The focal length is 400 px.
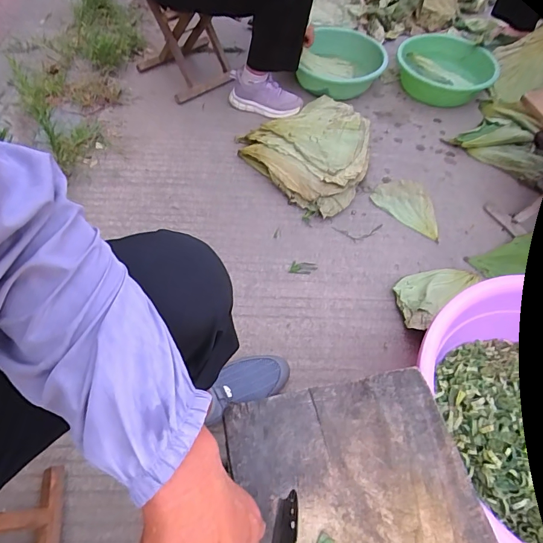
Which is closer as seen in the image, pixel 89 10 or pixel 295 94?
pixel 295 94

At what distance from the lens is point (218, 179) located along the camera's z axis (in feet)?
3.814

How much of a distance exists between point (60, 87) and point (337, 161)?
3.099 feet

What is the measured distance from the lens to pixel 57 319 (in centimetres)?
27.2

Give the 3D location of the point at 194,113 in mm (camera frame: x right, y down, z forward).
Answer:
(-260, -533, 1358)

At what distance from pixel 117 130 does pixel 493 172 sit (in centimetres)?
117.1

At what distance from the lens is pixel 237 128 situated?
131.7cm

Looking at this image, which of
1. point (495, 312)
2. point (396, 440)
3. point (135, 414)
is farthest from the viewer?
point (495, 312)

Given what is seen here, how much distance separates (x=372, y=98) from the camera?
1.448 m

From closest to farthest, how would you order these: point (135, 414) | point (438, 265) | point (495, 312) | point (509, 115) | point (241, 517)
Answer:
point (135, 414), point (241, 517), point (495, 312), point (438, 265), point (509, 115)

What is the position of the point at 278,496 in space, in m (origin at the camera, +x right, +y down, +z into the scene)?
(0.008, 0.267, 0.478)

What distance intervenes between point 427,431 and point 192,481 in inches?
14.93

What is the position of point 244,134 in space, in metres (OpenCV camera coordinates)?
(-0.084, -0.429, 1.257)

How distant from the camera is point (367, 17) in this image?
5.339 feet

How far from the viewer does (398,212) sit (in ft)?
3.650

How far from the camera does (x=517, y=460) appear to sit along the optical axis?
696mm

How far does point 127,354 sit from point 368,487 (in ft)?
1.220

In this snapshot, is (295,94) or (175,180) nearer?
(175,180)

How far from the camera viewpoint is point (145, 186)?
112.7cm

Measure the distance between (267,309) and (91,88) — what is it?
102.9 centimetres

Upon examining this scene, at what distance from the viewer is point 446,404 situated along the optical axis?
0.763 m

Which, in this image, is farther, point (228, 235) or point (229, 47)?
point (229, 47)

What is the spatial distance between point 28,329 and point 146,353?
8.0cm
